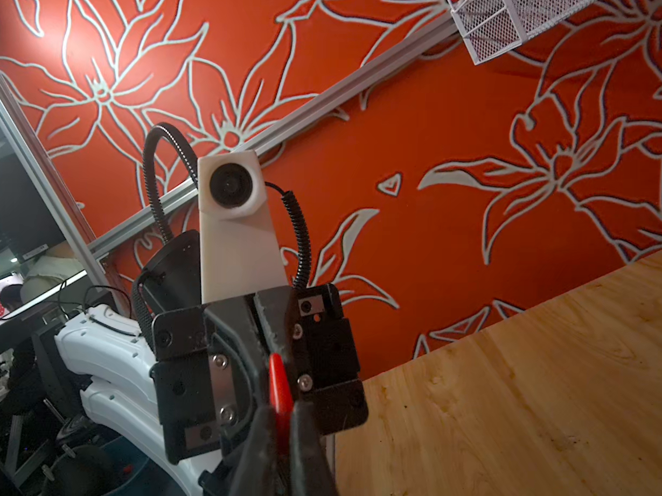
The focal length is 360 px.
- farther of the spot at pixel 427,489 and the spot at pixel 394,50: the spot at pixel 394,50
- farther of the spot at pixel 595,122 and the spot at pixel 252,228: the spot at pixel 595,122
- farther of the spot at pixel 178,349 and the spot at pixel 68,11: the spot at pixel 68,11
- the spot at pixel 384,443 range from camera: 0.52 meters
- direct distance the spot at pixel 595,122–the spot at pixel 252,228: 0.63 meters
